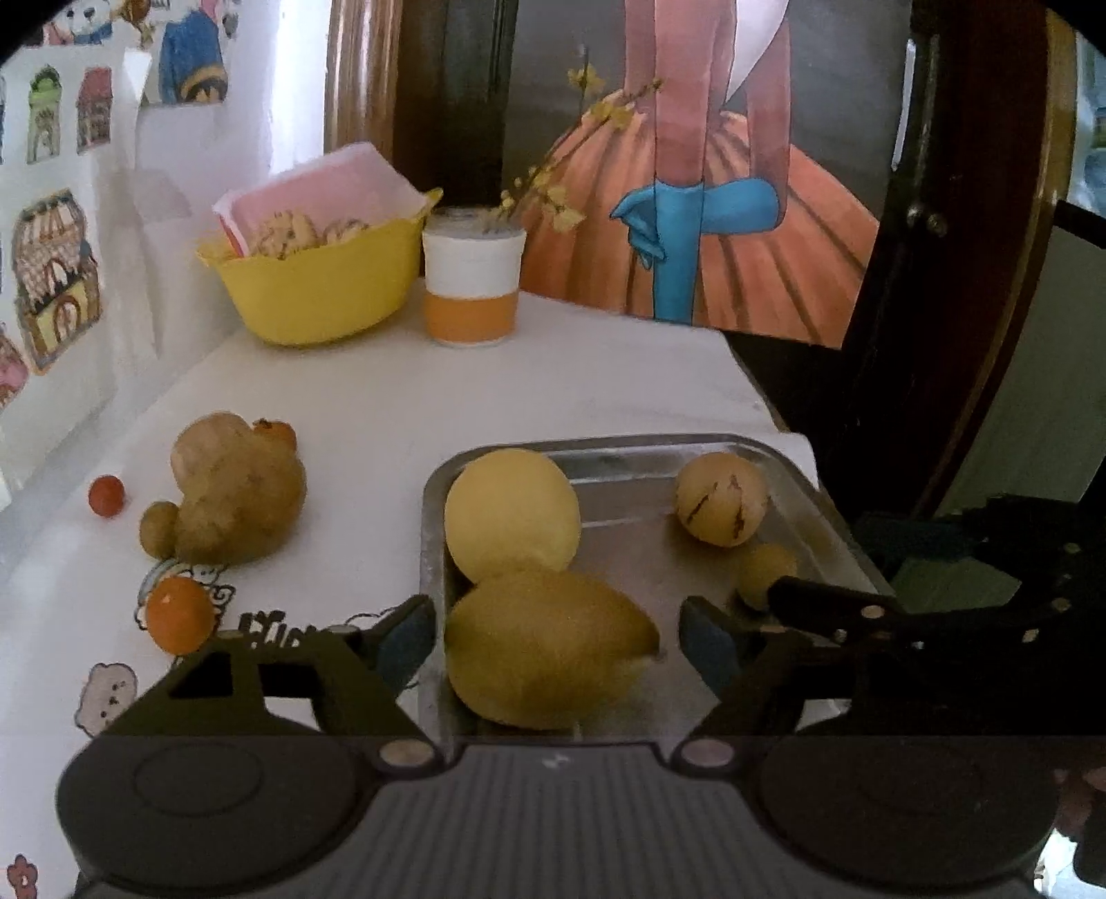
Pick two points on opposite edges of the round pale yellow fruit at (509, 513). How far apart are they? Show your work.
True size: about 5.4 cm
Edge pixels: (443, 526), (577, 501)
Size in pixels = sqrt((577 - 443)^2 + (526 - 501)^2) = 136 px
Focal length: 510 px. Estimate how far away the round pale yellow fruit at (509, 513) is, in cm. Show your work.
Depth = focal length * true size / size in pixels = 510 * 5.4 / 136 = 20.2 cm
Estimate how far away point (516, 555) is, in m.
0.19
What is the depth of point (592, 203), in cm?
64.9
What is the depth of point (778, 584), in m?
0.17
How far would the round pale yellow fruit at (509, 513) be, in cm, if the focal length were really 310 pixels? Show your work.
Depth = focal length * true size / size in pixels = 310 * 5.4 / 136 = 12.3 cm
